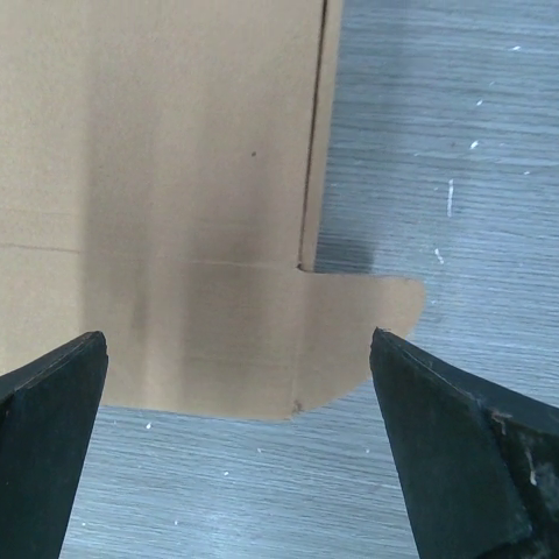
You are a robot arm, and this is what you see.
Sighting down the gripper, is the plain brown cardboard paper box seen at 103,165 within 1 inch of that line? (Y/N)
N
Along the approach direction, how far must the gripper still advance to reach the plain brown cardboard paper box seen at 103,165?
~0.047 metres
